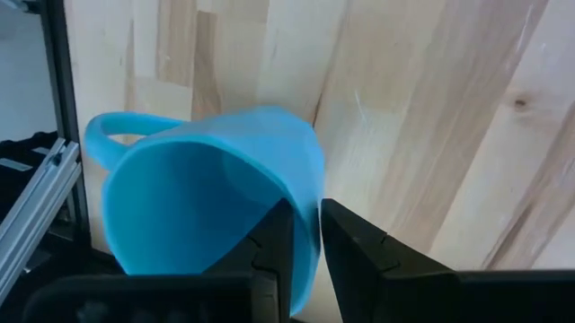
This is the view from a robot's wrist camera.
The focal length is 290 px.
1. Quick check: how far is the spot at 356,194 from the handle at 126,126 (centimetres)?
~13.6 cm
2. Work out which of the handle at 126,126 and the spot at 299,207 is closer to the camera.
the spot at 299,207
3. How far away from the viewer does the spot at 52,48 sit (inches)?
~8.0 in
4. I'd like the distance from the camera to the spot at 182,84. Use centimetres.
~19.1 cm
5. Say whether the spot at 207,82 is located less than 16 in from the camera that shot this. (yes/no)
yes
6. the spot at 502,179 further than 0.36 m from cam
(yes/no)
no
